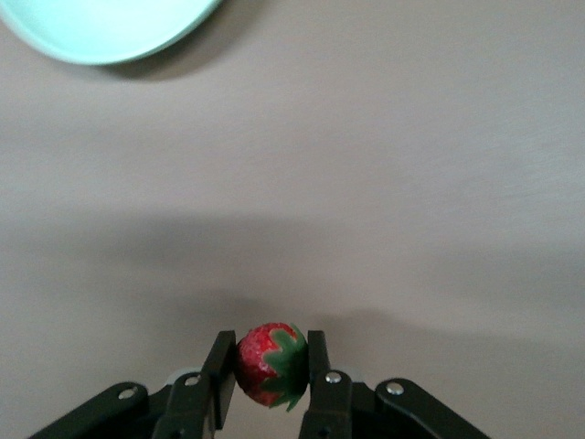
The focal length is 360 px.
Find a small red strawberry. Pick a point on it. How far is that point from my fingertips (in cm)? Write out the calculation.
Where the fingertips would meet: at (271, 349), depth ≈ 16.4 cm
Small red strawberry: at (270, 365), depth ≈ 13.8 cm
Forward = object depth - fingertip depth = 13.8 - 16.4 = -2.6 cm
Right of the fingertips ≈ 0.1 cm
Down from the fingertips ≈ -0.3 cm
Straight-line distance = √(forward² + right² + down²) = √((-2.6)² + 0.1² + (-0.3)²) = 2.6 cm
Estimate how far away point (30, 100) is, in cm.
25.6
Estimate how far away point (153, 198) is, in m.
0.240
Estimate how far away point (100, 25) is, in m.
0.231
